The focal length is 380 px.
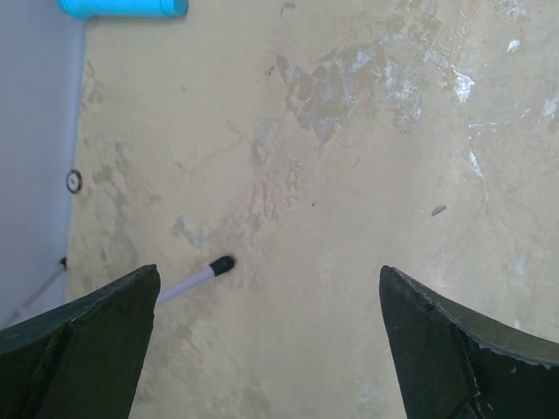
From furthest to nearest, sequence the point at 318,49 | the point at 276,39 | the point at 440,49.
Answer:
the point at 276,39 → the point at 318,49 → the point at 440,49

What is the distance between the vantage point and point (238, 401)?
46.1 cm

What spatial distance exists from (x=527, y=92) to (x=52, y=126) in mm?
647

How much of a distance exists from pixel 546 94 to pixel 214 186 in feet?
1.147

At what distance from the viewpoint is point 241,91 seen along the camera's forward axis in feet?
1.460

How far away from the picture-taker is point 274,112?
1.389ft

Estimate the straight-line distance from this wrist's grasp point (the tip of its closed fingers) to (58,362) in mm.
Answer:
80

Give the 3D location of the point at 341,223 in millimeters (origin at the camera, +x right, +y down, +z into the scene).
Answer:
(64, 14, 387)

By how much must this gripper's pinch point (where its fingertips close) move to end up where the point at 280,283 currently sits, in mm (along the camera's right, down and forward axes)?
(6, 58, 277)

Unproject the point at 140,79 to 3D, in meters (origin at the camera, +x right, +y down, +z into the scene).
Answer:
(-0.197, -0.183, 0.534)

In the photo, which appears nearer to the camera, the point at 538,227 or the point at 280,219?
the point at 538,227

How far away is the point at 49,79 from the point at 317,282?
0.524 metres

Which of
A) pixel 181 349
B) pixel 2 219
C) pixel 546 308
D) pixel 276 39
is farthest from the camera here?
pixel 2 219

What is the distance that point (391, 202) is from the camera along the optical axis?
36.0 centimetres

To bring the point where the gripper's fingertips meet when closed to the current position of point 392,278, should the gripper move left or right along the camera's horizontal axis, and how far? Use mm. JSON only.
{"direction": "right", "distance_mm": 43}

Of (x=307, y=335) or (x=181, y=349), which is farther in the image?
(x=181, y=349)

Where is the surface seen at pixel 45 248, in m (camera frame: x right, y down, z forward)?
(-0.394, 0.066, 0.636)

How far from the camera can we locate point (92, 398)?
0.096 meters

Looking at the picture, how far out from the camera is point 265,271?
17.11 inches

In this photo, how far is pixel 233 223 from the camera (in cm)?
45.6

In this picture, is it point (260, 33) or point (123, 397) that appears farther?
point (260, 33)

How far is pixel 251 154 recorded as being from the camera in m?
0.441

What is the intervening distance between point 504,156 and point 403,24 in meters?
0.155

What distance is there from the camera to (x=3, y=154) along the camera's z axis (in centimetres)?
55.7

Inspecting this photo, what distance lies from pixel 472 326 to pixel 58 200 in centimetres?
68.9

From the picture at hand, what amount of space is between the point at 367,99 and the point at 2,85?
0.517m

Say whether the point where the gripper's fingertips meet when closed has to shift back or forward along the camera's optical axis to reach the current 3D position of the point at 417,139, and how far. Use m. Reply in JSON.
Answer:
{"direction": "forward", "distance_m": 0.198}
